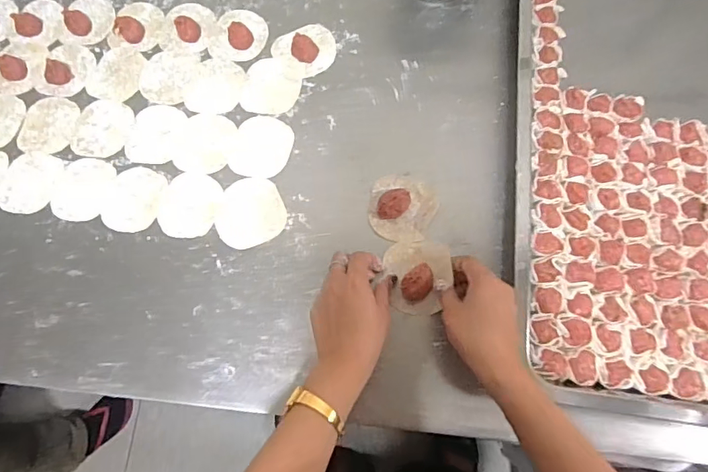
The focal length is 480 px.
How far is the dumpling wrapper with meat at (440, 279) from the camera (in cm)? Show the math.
Edges: (421, 240), (421, 315)
Physical size: about 7.9 cm
Size in the image = 315 - 240 = 75 px
Depth = focal length * physical size / size in the image = 480 * 7.9 / 75 = 50.6 cm
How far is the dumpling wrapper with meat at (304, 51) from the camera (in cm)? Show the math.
Edges: (272, 57), (332, 32)
Physical size: about 8.5 cm
Size in the image = sqrt((332 - 272)^2 + (57 - 32)^2) = 65 px
Depth = focal length * physical size / size in the image = 480 * 8.5 / 65 = 62.8 cm
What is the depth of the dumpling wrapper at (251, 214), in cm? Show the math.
Edges: (215, 214), (287, 214)
Physical size: about 8.3 cm
Size in the image = 287 - 215 = 72 px
Depth = focal length * physical size / size in the image = 480 * 8.3 / 72 = 55.3 cm
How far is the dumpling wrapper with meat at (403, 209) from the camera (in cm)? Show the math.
Edges: (368, 209), (437, 209)
Physical size: about 7.8 cm
Size in the image = 437 - 368 = 69 px
Depth = focal length * physical size / size in the image = 480 * 7.8 / 69 = 54.3 cm
